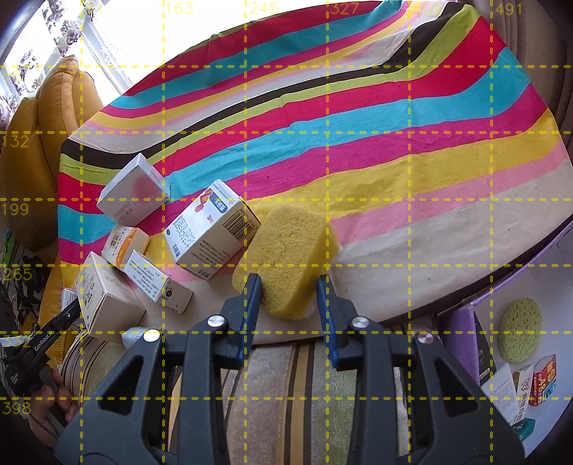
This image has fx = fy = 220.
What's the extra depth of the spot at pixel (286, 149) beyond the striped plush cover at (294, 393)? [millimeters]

about 135 millimeters

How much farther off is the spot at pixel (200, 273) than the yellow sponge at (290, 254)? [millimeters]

about 42 millimeters

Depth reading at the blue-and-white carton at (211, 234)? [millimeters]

about 148 millimeters

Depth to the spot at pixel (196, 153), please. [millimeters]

about 294 millimeters

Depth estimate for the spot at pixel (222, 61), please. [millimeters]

about 422 millimeters

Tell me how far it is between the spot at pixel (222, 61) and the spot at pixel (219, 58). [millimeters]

about 14 millimeters

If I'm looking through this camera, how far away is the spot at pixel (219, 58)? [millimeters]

about 417 millimeters

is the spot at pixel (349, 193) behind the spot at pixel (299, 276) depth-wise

yep

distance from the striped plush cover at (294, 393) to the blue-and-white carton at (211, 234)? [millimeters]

about 116 millimeters

